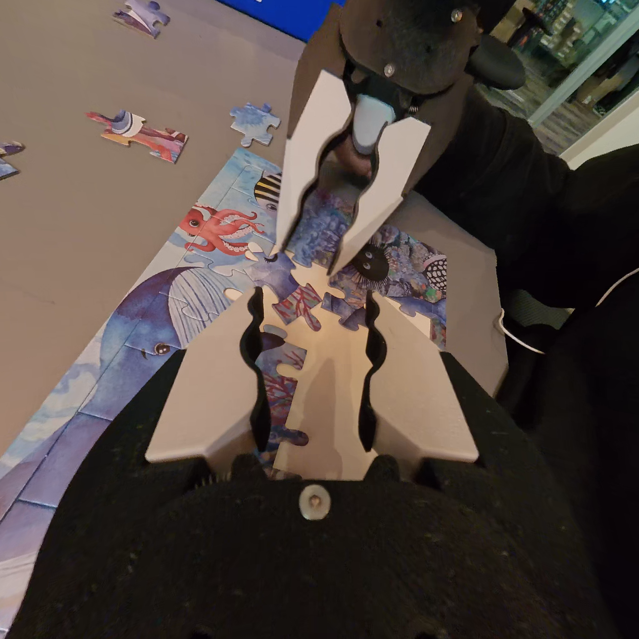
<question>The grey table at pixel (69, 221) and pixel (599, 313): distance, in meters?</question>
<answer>About 0.369 m apart.</answer>
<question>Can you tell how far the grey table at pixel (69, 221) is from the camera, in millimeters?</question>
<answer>154 mm or so.</answer>
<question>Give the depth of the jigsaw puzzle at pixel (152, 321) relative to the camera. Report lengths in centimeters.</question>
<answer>The jigsaw puzzle at pixel (152, 321) sits about 14.8 cm away.</answer>
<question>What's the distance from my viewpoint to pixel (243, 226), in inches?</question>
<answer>Roughly 7.7 in.</answer>
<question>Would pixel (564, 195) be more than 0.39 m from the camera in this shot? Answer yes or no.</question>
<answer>no</answer>
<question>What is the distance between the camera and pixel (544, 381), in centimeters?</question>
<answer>About 20.1 cm from the camera.</answer>
